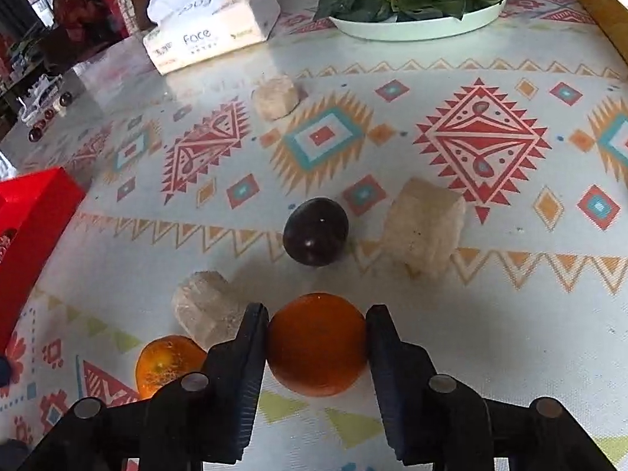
In a mirror-image copy of this photo, is the beige chunk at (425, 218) to the left or right of the dark fruit at (317, 229)?
left
Which is nearer the left edge of the frame, the beige chunk or the dark fruit at (317, 229)?
the dark fruit
Someone sees this photo reflected in a mirror. Which half, left or right, should they look at to find the white tissue box at (218, 23)?
right
